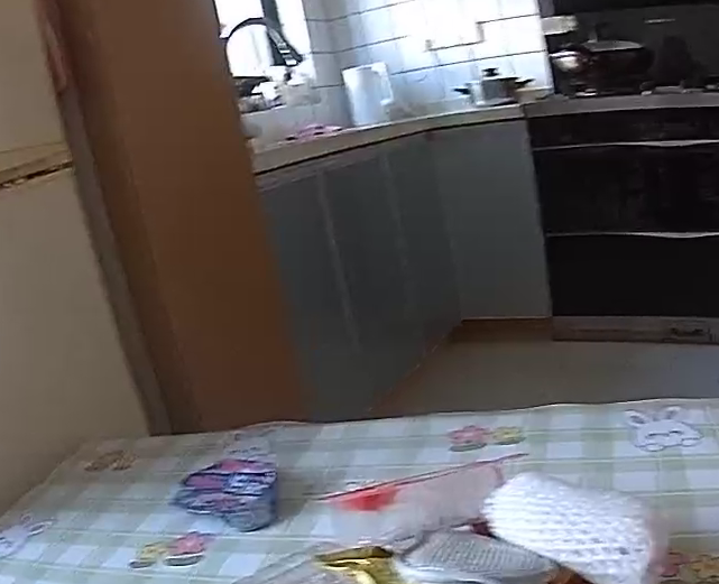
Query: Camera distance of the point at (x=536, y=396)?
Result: Estimated at 189.5 cm.
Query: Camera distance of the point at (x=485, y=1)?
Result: Estimated at 258.1 cm.
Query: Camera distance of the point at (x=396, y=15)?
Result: Estimated at 276.0 cm.
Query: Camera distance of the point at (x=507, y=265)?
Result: Estimated at 229.8 cm.
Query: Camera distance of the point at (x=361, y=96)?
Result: Estimated at 275.8 cm.
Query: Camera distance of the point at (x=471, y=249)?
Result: Estimated at 232.8 cm.
